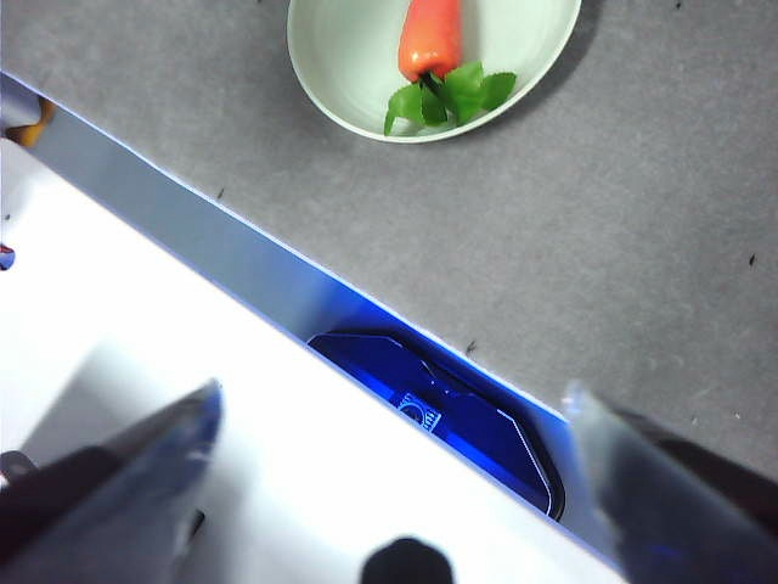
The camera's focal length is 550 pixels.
Counting only the direction the gripper points, the carrot at column 430, row 41 is ahead of the jaw tips by 26 centimetres.
In this image, the carrot at column 430, row 41 sits on the gripper's right.
